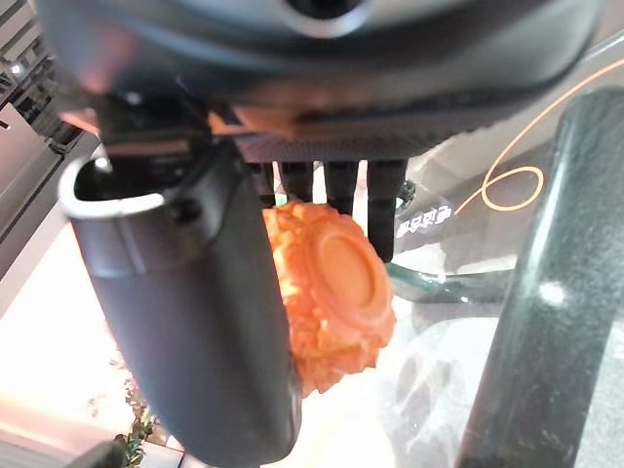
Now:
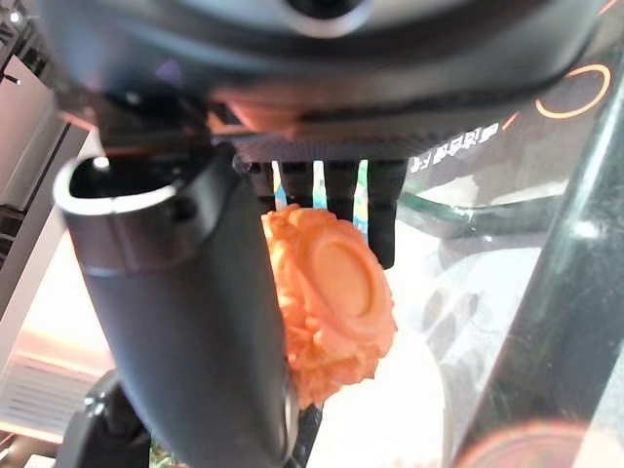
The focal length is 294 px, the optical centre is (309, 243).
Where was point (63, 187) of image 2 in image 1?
on the gripper
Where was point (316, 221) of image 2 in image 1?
moved
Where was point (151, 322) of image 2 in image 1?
moved
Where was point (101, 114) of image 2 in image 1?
on the gripper
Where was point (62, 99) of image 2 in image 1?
on the gripper
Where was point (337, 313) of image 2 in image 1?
moved
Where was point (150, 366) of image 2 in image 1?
moved
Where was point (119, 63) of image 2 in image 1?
on the gripper
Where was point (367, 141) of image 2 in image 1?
on the gripper
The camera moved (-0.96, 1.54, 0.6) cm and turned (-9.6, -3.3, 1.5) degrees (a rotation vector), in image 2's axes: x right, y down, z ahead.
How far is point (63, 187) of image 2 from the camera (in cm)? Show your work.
In image 1: it moves with the camera, so can't triangulate
Depth by eye ≈ 5.1 cm
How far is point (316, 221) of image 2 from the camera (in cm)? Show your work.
In image 1: it moved, so can't triangulate
Depth by eye ≈ 11.7 cm
